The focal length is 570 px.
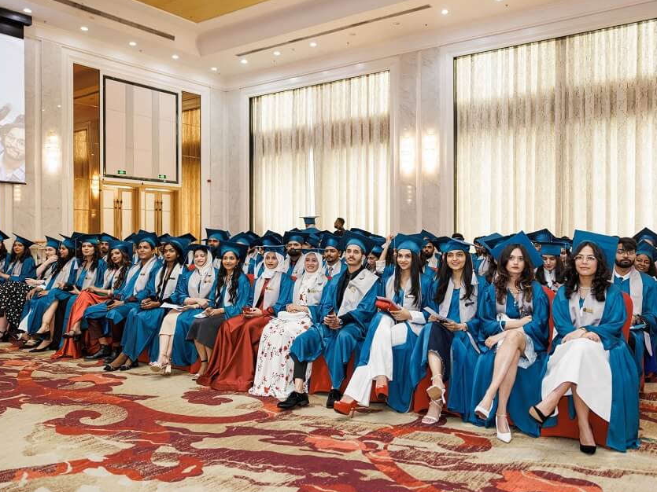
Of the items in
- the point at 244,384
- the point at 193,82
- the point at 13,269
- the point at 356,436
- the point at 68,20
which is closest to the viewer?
the point at 356,436

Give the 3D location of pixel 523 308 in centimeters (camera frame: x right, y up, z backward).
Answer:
(140, -45, -403)

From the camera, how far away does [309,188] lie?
14835mm

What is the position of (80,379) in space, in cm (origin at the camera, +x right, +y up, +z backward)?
(-229, -123, -533)

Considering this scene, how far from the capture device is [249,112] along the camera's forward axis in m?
16.0

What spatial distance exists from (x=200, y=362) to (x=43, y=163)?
912 centimetres

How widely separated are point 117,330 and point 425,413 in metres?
3.53

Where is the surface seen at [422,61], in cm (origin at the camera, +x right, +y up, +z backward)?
(209, 411, -1256)

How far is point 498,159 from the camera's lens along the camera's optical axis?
38.7 ft

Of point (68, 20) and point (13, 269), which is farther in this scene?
point (68, 20)

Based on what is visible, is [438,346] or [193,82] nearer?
[438,346]

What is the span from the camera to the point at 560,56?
10953 millimetres

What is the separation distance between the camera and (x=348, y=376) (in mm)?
4480

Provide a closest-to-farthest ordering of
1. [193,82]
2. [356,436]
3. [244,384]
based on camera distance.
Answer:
[356,436] → [244,384] → [193,82]

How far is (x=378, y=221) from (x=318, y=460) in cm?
1059

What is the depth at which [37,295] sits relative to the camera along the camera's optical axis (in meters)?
7.12

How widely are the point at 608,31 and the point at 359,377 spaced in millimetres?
9508

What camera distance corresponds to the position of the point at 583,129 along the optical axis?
423 inches

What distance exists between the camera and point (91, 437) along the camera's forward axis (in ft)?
12.0

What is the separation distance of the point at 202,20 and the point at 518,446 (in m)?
12.5

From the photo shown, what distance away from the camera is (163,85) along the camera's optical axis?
1482cm

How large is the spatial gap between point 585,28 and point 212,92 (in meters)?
9.73

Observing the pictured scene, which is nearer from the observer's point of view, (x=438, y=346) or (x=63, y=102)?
(x=438, y=346)
